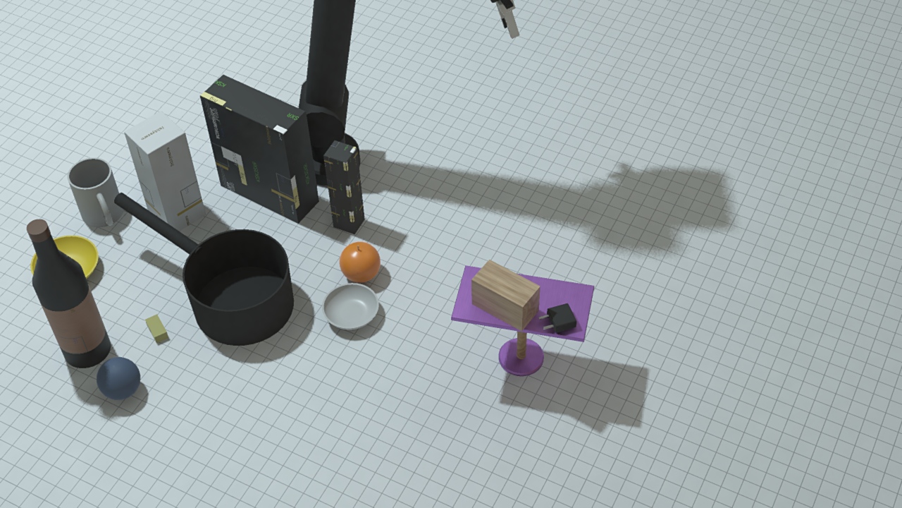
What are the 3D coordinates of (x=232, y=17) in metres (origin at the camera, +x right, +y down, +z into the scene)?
(-0.445, -0.481, 2.573)

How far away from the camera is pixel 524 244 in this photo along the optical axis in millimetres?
2171

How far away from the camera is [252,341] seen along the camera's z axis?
204.1 centimetres

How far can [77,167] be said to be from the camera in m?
2.185

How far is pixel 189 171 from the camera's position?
213.5cm

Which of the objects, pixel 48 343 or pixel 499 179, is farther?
pixel 499 179

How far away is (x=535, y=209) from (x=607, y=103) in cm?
30.4

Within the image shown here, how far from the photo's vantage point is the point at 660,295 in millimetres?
2094

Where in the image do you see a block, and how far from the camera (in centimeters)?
(156, 328), 205.1 centimeters

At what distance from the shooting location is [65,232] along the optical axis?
7.249ft

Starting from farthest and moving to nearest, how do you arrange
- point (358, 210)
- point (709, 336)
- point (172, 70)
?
1. point (172, 70)
2. point (358, 210)
3. point (709, 336)

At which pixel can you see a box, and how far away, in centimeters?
(261, 147), 210.8 centimeters

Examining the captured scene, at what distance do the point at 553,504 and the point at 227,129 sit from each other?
2.708 feet

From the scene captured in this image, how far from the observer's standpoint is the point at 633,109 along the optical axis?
2.378 meters

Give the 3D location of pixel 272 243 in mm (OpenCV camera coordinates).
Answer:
(-293, -18, 2073)

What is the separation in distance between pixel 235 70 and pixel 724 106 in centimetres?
94.3

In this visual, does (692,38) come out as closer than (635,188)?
No

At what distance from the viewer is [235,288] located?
2.116 m

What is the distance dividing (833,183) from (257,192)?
1.020m
